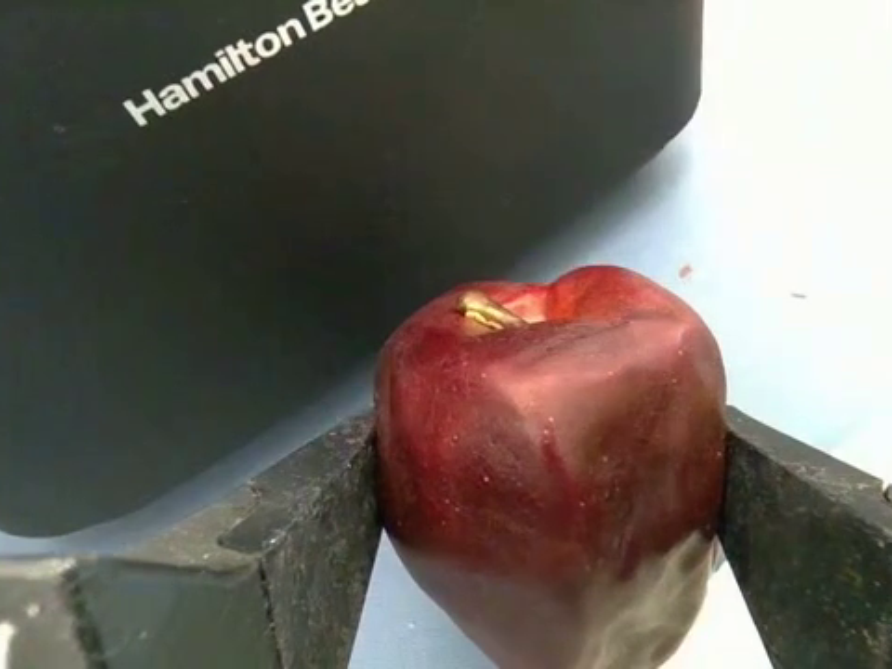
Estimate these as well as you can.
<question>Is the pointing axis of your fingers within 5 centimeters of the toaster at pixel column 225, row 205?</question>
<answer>No</answer>
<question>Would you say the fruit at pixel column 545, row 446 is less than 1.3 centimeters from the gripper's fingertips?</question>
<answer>No</answer>
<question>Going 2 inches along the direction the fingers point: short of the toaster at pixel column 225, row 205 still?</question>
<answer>No</answer>
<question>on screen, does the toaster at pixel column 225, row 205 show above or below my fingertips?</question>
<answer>Above</answer>
